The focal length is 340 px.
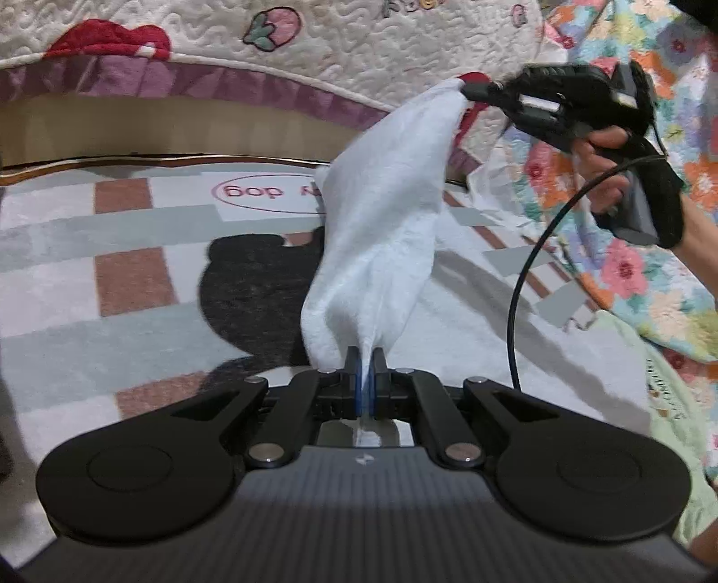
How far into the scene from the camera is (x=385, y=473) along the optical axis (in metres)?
0.06

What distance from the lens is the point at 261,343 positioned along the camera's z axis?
0.25 metres

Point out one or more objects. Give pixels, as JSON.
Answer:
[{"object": "soft white fleece garment", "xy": [382, 233]}]

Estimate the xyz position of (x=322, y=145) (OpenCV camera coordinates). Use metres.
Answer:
(-0.066, -0.221, 0.525)

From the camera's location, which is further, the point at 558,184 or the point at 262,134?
the point at 558,184

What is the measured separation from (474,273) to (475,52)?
1.424 ft

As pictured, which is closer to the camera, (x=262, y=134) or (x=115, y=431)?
(x=115, y=431)

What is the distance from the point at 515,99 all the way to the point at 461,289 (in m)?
0.25

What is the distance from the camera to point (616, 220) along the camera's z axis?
227mm

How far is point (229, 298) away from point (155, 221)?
123 millimetres

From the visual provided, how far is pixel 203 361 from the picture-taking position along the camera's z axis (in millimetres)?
216

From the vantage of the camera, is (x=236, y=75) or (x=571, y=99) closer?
(x=571, y=99)

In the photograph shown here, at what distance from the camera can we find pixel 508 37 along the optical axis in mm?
528

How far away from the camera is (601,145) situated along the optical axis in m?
0.23

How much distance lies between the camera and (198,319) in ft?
0.78

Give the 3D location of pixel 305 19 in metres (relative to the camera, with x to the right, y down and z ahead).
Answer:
(-0.074, -0.342, 0.340)

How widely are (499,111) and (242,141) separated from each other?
605 mm

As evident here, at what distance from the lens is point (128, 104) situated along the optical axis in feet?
0.96
